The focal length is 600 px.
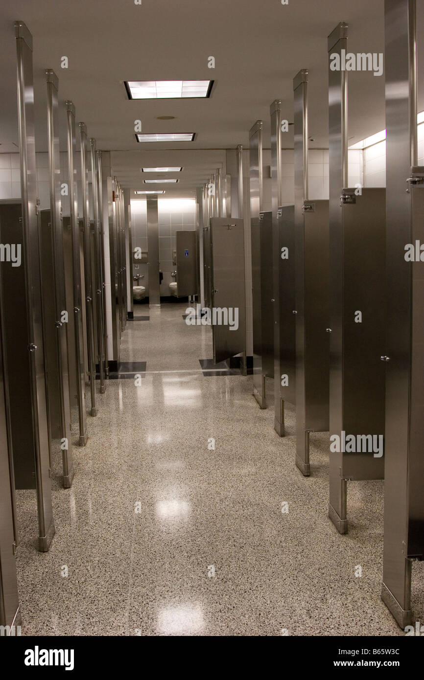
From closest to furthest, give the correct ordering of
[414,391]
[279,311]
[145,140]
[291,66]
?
[414,391], [291,66], [279,311], [145,140]

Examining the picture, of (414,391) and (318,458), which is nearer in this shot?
(414,391)

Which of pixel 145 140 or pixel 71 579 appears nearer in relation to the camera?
pixel 71 579

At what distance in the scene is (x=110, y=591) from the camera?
9.66ft

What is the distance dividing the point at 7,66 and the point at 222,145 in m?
4.01

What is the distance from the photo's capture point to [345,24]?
3.52 meters

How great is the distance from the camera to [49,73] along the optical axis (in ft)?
13.6

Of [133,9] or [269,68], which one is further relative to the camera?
[269,68]

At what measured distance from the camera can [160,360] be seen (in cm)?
900

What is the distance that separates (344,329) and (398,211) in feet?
3.48

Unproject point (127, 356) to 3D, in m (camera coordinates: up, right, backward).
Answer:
(-0.27, -1.34, -9.43)

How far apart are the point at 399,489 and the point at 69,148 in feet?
12.1

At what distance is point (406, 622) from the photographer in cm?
260

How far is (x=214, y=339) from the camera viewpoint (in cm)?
725

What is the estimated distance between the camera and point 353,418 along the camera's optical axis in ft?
11.7

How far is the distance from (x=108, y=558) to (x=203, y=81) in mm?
3613

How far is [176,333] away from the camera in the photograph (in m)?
11.8

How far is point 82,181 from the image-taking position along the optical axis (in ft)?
18.8

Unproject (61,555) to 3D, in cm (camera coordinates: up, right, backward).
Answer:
(-121, -84, -335)

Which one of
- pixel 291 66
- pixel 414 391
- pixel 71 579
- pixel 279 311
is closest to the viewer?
pixel 414 391

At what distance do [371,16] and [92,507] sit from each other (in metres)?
3.47

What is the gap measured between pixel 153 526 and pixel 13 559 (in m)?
1.18

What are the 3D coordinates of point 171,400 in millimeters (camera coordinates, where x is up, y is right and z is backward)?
(-680, -460, -6719)
